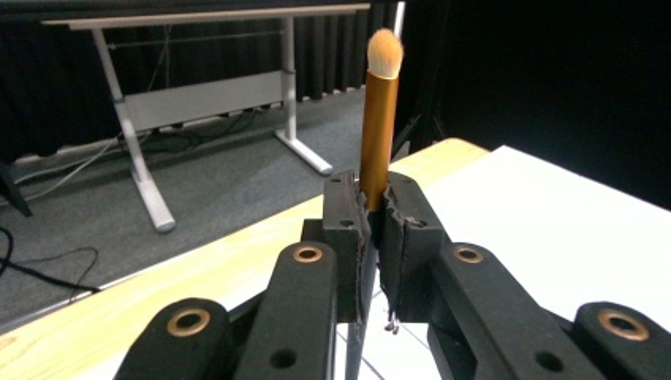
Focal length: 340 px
[request] Say the depth of the spot at [49, 236]. A rough figure will do.
[reply] 1.28 metres.
[request] Need depth of the makeup brush seen at [379, 119] from the camera. A rough figure will do.
[reply] 0.09 metres.
[request] Estimate the camera's range to the spot at [447, 271]. A rough figure will do.
[reply] 0.07 metres.
